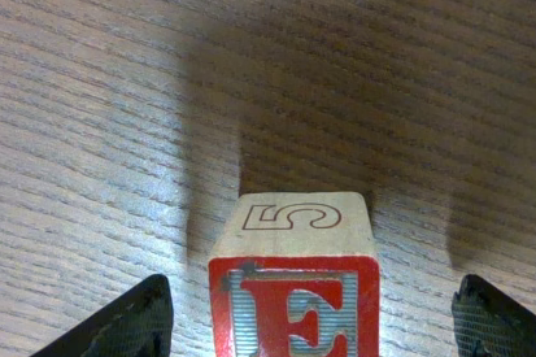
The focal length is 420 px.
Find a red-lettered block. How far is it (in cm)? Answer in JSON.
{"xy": [293, 266], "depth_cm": 7.2}
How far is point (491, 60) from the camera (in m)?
0.091
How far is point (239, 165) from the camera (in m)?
0.100
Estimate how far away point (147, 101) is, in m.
0.097
